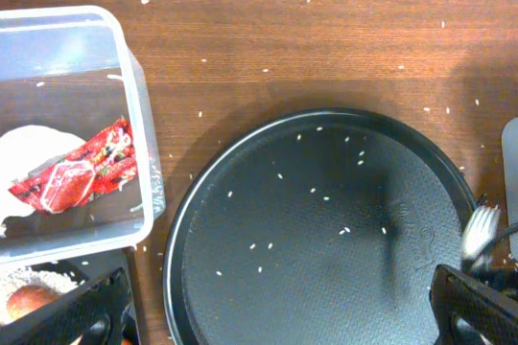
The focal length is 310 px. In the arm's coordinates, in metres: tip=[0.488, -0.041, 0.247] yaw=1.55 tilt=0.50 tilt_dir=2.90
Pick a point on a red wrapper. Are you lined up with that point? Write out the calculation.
Red wrapper: pixel (76, 172)
Where the gripper would land: (254, 209)
Gap right in the image ≈ -0.180 m
Gap up in the image ≈ 0.037 m
Image right, in the arm's axes = (cos(yaw), sin(yaw)) = (cos(1.55), sin(1.55)) = (0.021, 1.000)
Image up, in the arm's axes = (-sin(yaw), cos(yaw)) = (-1.000, 0.021)
Move = gap right × image right + gap up × image up = -0.180 × (0.021, 1.000) + 0.037 × (-1.000, 0.021) = (-0.041, -0.179) m
New position = tip + move = (0.488, -0.041) + (-0.041, -0.179) = (0.447, -0.220) m
Length of the move = √((-0.041)² + (-0.179)²) = 0.184 m
Lined up (within 0.02 m)? 0.184 ≥ 0.02, so no
